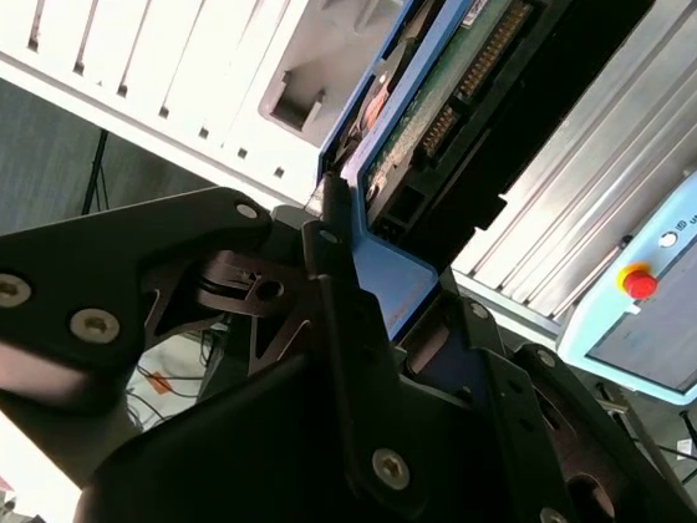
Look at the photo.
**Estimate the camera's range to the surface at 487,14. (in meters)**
0.119 meters.

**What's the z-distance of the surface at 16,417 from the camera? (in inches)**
2.5 inches.

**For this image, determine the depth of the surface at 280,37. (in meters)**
0.423 meters.

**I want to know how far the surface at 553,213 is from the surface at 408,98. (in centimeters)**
41.3 centimeters.

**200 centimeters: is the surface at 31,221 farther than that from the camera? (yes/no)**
No.

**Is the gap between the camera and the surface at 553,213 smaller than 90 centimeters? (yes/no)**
Yes.

